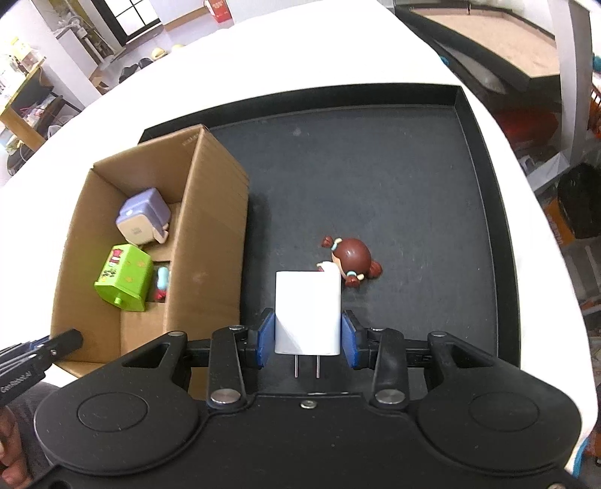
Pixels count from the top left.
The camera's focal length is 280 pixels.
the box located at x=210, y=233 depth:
7.3 in.
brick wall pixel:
Can't see any brick wall.
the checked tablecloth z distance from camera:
Checked tablecloth not found.
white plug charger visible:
Yes.
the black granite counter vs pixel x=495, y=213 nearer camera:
No black granite counter in this image.
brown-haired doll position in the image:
x=351, y=261
